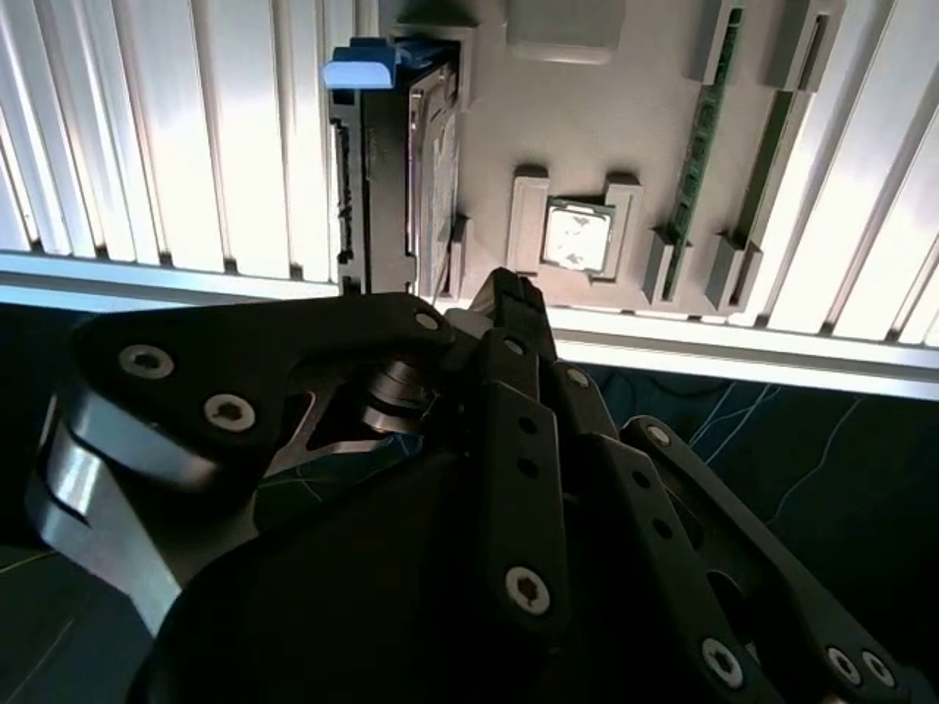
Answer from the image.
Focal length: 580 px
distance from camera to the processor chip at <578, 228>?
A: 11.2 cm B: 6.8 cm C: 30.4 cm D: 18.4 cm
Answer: C
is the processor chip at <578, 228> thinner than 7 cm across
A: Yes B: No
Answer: A
